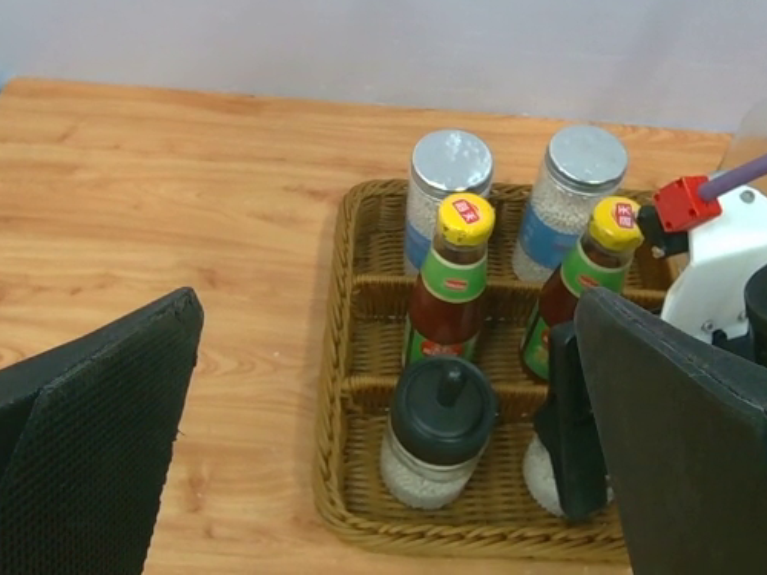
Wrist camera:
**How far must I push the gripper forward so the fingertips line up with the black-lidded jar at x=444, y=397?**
Approximately 8.3 cm.

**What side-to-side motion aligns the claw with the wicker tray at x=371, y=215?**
Something like 2.1 cm to the left.

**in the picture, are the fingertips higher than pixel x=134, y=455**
Yes.

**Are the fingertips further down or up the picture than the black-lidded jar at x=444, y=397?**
In the picture, the fingertips appear further up.

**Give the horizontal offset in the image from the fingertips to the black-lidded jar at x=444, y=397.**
From here, 3.0 cm to the right.

